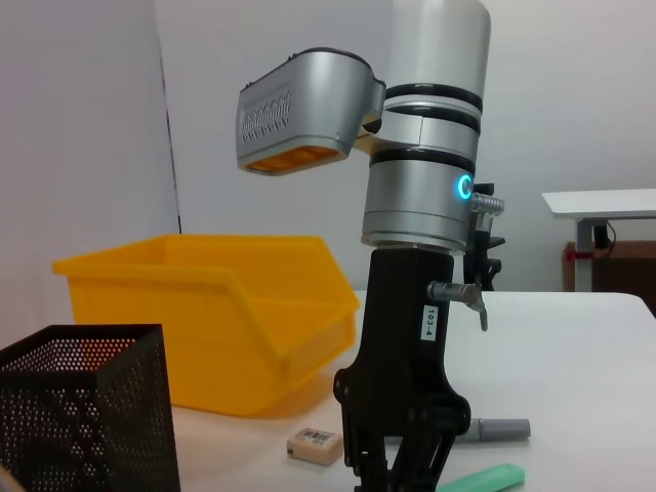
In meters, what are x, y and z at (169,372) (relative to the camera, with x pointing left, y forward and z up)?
(0.120, 0.496, -0.098)

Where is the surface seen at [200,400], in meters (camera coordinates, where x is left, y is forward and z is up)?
(0.094, 0.491, -0.119)

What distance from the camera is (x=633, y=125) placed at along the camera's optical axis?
2.466 metres

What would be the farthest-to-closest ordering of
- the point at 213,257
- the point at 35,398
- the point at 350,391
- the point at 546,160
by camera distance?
the point at 546,160
the point at 213,257
the point at 350,391
the point at 35,398

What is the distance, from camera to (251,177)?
2.848 ft

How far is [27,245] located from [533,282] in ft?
7.825

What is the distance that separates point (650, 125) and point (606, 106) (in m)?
0.184

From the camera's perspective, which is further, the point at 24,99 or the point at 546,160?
the point at 546,160

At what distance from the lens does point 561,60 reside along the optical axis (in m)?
2.467

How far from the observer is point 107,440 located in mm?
297

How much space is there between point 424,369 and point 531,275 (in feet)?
8.206

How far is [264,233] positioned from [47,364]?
53.2cm

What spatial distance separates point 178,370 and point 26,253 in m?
0.235

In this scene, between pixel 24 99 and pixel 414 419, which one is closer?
pixel 414 419

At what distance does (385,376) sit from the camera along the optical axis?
321 millimetres

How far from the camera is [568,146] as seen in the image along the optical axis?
2525mm

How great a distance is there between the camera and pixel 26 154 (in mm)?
617

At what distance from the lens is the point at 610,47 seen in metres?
2.423

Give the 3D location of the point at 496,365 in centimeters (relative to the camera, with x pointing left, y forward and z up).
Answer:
(-15.4, 54.9, -10.2)

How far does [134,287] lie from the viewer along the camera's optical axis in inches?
19.14

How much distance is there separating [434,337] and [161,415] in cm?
15.7

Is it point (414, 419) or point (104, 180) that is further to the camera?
point (104, 180)

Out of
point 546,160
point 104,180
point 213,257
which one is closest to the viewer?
point 213,257
